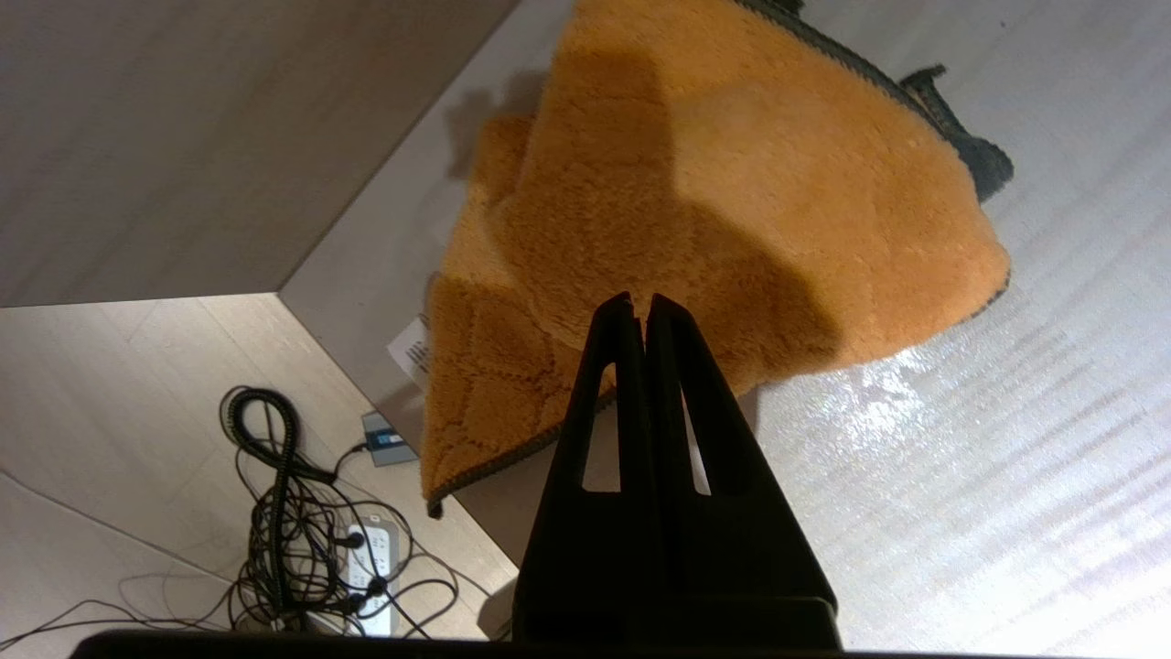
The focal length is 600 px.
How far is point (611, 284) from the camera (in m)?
0.16
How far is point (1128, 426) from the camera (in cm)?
19.5
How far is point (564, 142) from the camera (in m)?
0.17
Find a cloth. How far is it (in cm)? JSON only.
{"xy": [732, 210], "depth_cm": 15.8}
